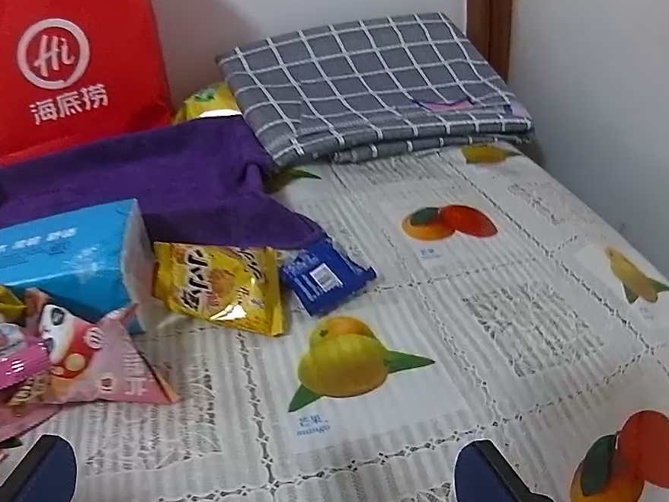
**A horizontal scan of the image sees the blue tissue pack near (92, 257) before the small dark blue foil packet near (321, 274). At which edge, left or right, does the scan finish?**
right

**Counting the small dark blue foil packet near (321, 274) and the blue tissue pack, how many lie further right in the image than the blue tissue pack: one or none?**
one

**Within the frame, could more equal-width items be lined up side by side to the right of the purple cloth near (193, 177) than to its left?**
yes

